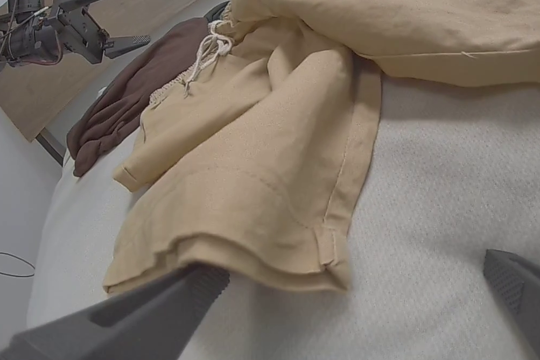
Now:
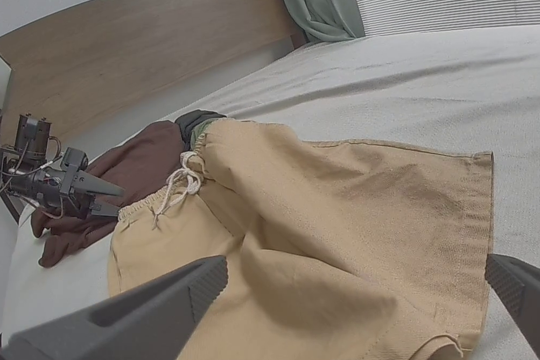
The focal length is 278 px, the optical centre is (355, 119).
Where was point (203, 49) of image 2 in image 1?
out of view
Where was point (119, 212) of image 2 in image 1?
[149, 97]
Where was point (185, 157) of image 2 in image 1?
[213, 25]
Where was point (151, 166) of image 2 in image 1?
[180, 53]
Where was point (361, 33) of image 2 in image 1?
out of view
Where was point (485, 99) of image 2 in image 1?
out of view
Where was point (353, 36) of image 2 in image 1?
out of view
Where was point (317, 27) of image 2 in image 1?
out of view
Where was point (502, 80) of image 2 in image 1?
out of view
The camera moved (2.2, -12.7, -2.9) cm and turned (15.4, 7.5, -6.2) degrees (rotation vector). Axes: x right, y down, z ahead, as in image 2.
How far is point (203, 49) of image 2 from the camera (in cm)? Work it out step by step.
In image 1: out of view, so can't triangulate
Depth by eye ≈ 102.5 cm
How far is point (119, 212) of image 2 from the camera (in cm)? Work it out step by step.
In image 1: (149, 97)
Lens distortion: too large to triangulate
Depth by eye ≈ 35.3 cm
